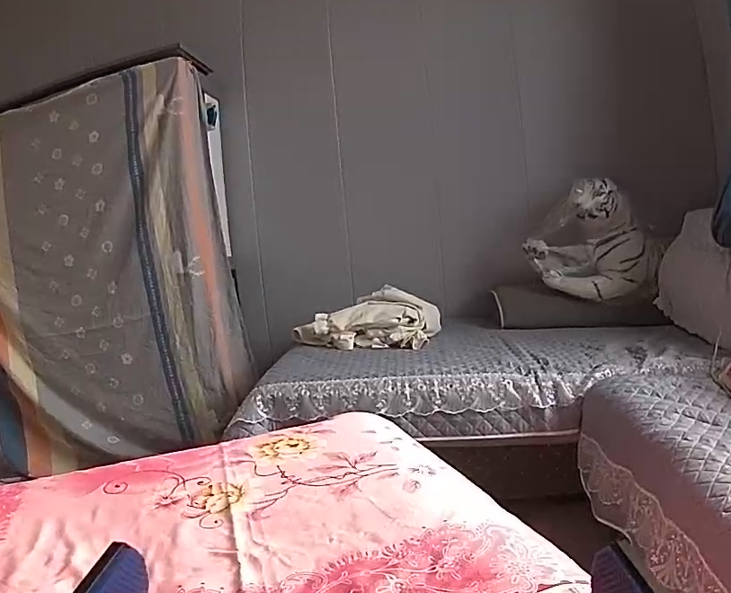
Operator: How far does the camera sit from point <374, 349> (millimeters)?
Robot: That's 1863 millimeters.
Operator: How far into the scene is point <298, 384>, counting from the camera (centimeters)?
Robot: I'd estimate 152.1 centimeters.
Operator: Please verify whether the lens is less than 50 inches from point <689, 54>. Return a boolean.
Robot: false
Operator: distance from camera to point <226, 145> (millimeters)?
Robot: The depth is 2390 millimeters.
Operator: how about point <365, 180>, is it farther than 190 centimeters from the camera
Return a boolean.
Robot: true
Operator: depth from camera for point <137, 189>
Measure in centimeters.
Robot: It's about 191.3 centimeters away.
